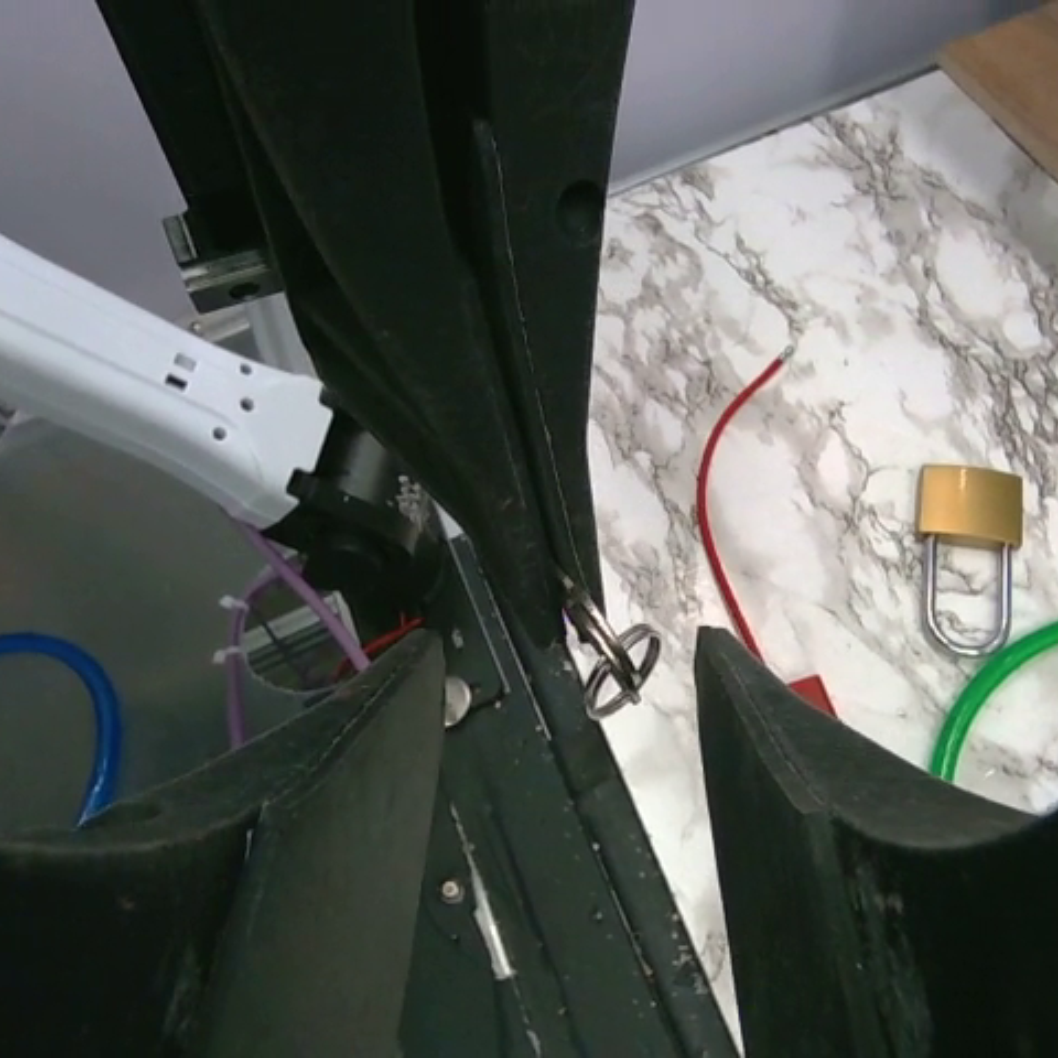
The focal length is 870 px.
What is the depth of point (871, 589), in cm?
49.5
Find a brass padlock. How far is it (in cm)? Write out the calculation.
Position in the image: (966, 505)
Opposite edges: (924, 560), (1010, 560)
Size in pixels = 1010 - 924 = 86 px
Real size ≈ 4.9 cm
Distance = focal length · real size / size in pixels = 870 · 4.9 / 86 = 49.6 cm
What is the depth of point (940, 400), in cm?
54.6
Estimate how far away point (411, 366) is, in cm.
12.7
